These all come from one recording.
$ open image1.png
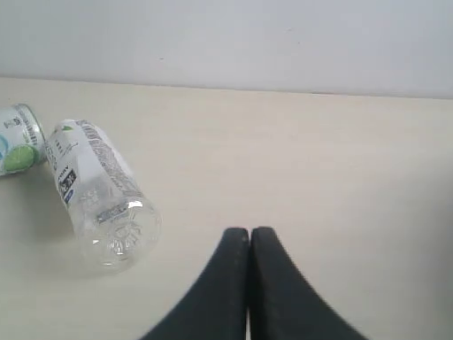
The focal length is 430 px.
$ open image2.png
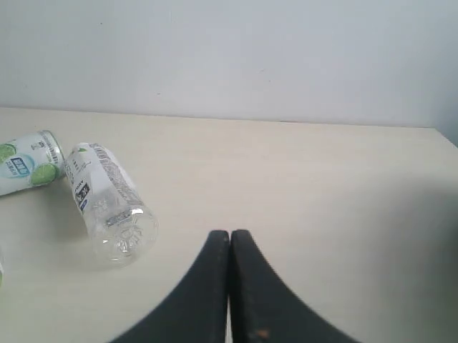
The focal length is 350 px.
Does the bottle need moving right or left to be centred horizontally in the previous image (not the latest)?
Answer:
Right
